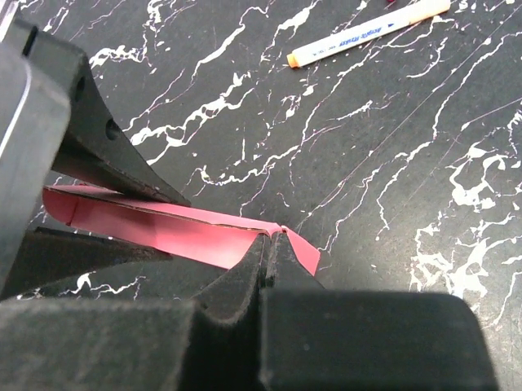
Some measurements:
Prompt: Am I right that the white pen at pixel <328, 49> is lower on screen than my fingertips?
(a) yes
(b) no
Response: b

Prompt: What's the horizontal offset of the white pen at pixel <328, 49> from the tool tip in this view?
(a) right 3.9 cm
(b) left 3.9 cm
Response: a

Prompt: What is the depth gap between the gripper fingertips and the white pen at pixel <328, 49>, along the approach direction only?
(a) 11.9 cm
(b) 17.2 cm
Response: b

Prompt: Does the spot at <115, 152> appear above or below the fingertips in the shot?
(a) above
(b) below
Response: a

